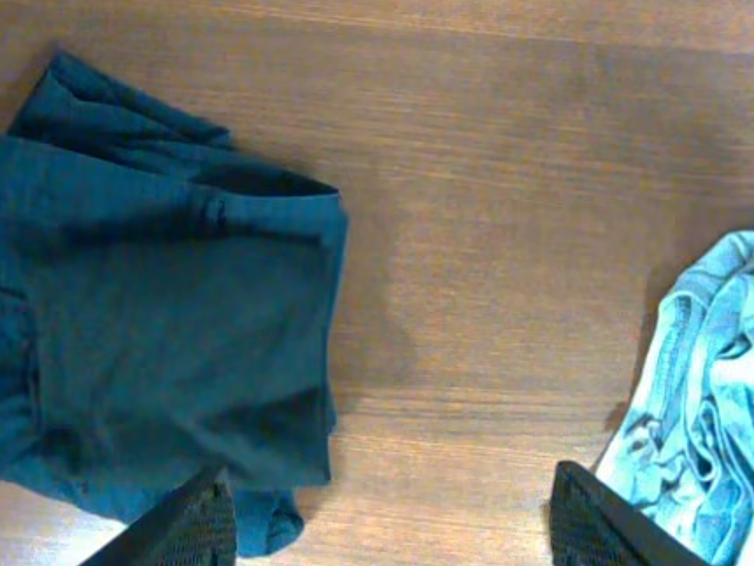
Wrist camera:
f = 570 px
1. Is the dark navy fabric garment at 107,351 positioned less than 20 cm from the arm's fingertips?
no
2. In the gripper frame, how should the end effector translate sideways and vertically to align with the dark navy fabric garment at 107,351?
left 16.0 cm, then down 9.6 cm
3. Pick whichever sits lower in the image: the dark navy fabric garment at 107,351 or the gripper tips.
the gripper tips
